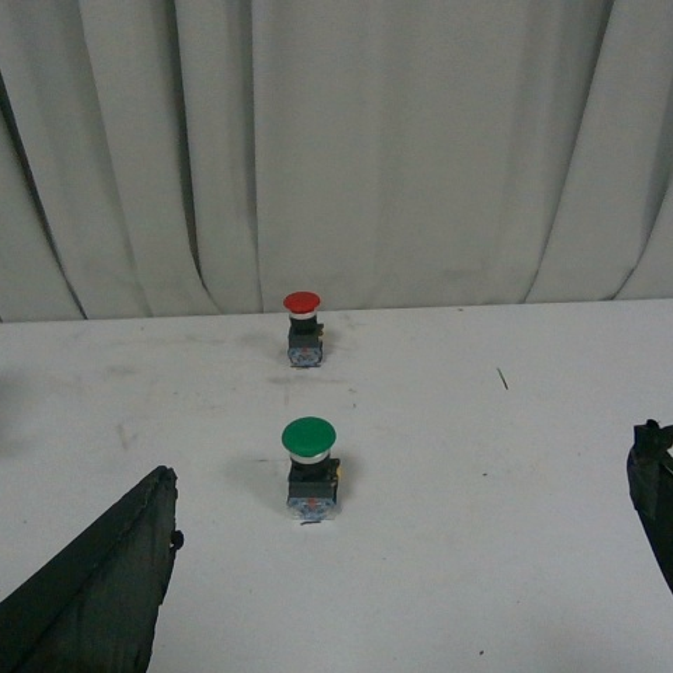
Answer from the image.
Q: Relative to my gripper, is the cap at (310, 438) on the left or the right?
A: Left.
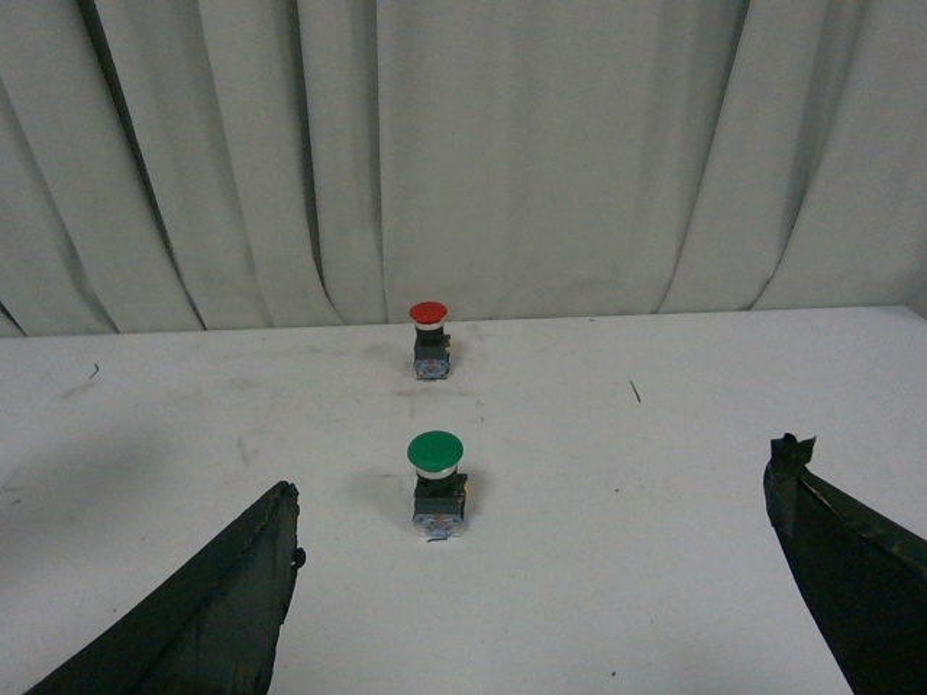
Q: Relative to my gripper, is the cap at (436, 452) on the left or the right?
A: Left.
